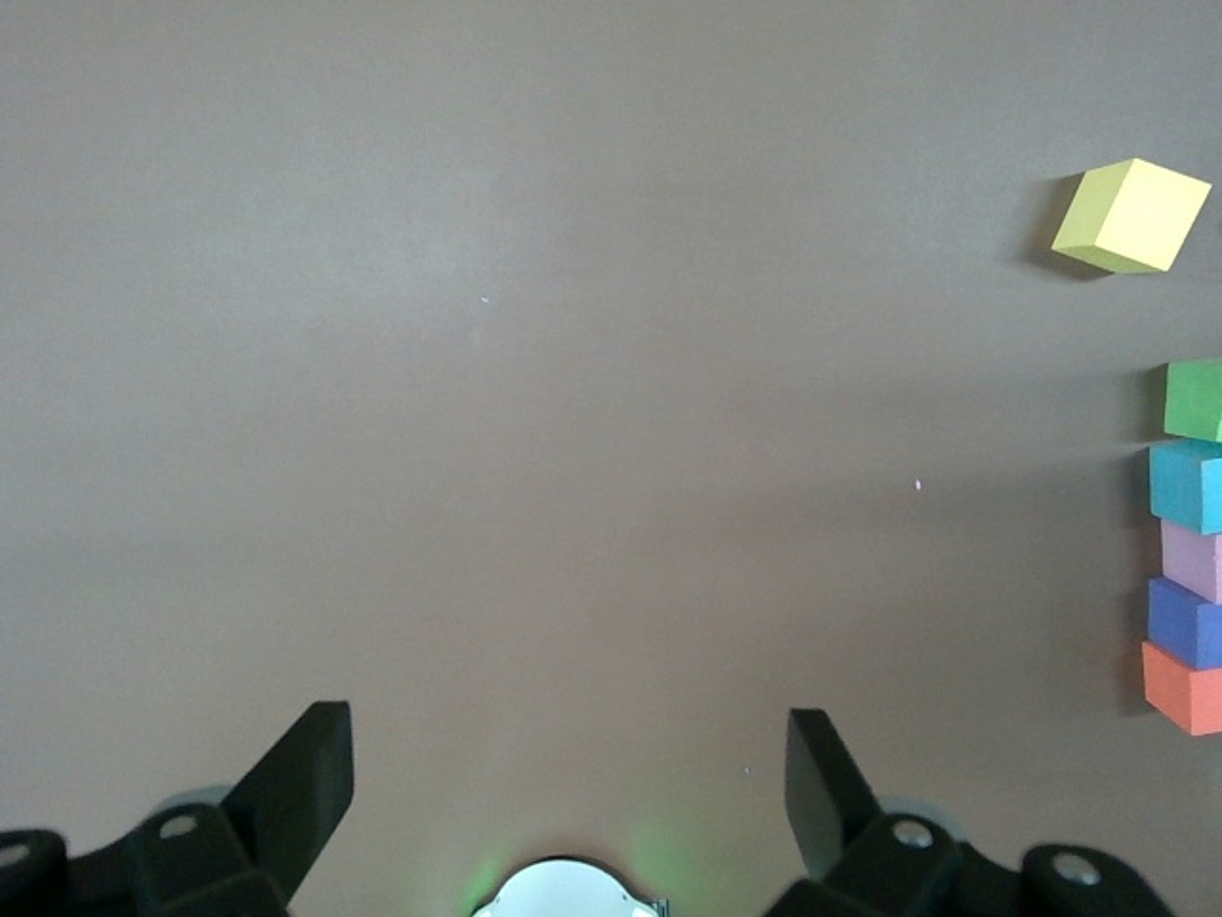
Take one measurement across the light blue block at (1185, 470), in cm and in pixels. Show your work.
Real size ≈ 7.1 cm
Endpoints: (1185, 440), (1185, 526)
Size in the image = 526 − 440 = 86 px
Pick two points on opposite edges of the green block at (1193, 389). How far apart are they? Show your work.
Real size ≈ 6.2 cm
Endpoints: (1193, 362), (1193, 438)
Size in the image = 438 − 362 = 76 px
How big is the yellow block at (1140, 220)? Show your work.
Real size ≈ 8.1 cm
Endpoints: (1078, 192), (1182, 240)
Size in the image = √((1182 − 1078)² + (240 − 192)²) = 115 px
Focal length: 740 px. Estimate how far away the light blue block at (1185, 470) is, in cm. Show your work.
Distance = focal length × real size ÷ size in the image = 740 × 7.1 ÷ 86 = 61.1 cm
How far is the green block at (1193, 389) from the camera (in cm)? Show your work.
Distance = focal length × real size ÷ size in the image = 740 × 6.2 ÷ 76 = 60.4 cm
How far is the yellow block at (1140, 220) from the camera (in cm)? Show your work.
Distance = focal length × real size ÷ size in the image = 740 × 8.1 ÷ 115 = 52.1 cm
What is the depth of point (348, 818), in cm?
73.1
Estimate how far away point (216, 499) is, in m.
0.660
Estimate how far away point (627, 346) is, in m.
0.621
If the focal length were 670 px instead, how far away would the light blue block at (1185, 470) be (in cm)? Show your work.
Distance = focal length × real size ÷ size in the image = 670 × 7.1 ÷ 86 = 55.3 cm
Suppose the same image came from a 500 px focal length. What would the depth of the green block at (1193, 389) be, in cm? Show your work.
Distance = focal length × real size ÷ size in the image = 500 × 6.2 ÷ 76 = 40.8 cm
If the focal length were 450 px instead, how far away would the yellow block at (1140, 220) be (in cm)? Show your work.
Distance = focal length × real size ÷ size in the image = 450 × 8.1 ÷ 115 = 31.7 cm
